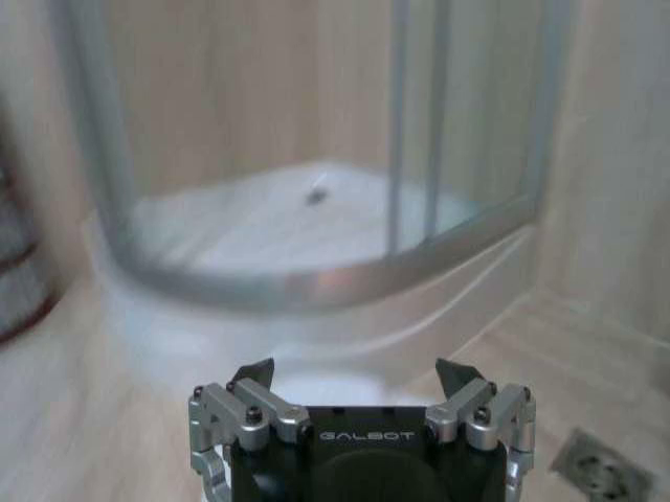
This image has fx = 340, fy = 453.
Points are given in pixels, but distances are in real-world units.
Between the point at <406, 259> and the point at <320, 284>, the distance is 13.2 centimetres.
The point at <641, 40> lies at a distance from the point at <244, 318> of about 68.3 centimetres.
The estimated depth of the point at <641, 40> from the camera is 52.6 centimetres.
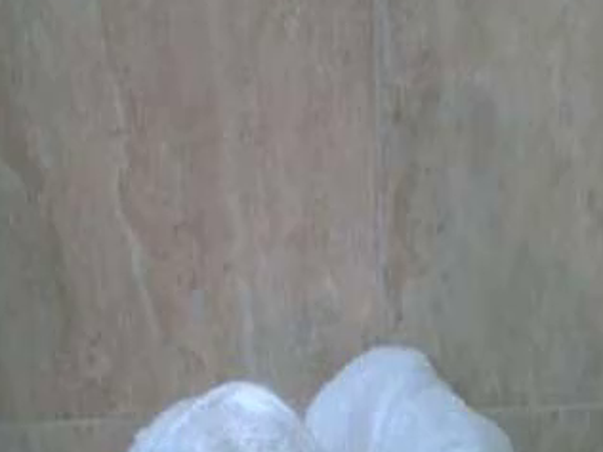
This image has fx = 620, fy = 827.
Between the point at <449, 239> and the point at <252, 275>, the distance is 9.2 centimetres.
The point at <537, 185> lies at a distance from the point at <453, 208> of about 3.6 centimetres.
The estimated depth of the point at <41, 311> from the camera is 31.1 centimetres.
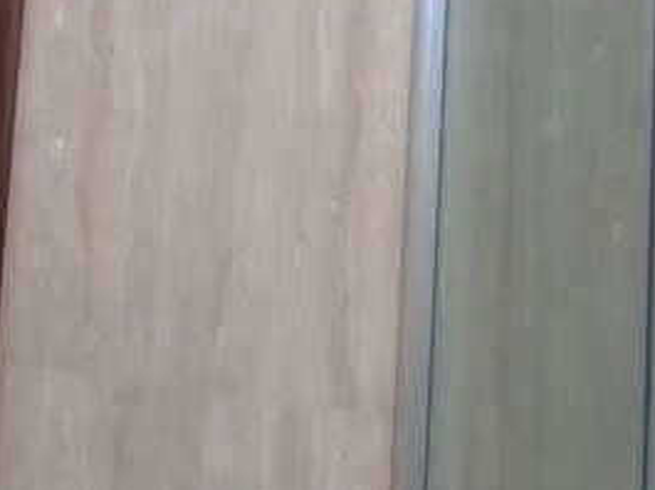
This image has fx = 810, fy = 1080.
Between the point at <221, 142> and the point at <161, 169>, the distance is 7.6 centimetres.
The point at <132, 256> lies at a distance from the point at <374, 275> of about 30.2 centimetres.
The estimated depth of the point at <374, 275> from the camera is 101.5 centimetres.
